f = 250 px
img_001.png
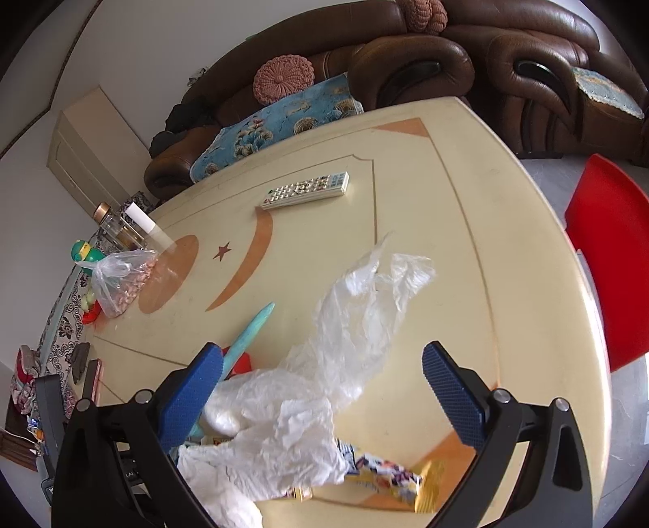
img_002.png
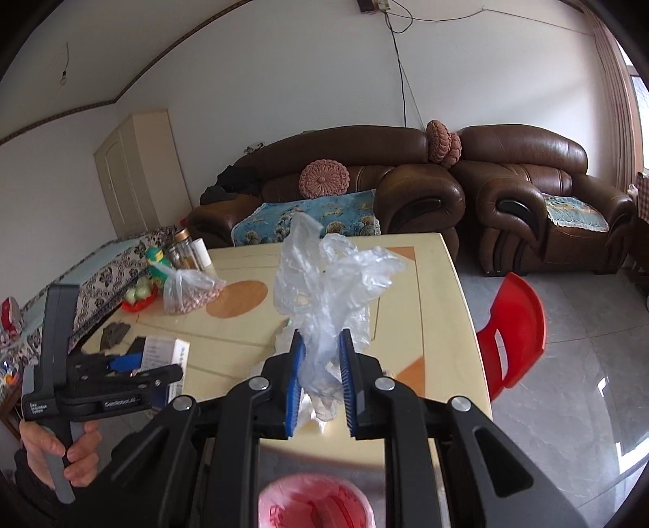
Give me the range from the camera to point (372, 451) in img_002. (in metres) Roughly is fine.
0.29 meters
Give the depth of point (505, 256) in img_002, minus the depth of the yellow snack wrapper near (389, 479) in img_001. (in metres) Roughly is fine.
1.05 meters
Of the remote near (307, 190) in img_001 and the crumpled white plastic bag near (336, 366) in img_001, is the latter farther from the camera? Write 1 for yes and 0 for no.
0
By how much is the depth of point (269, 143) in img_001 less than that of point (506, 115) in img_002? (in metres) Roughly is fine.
0.36 meters
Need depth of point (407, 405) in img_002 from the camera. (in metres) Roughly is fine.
0.06 meters
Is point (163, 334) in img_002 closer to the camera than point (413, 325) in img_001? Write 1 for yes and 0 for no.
0
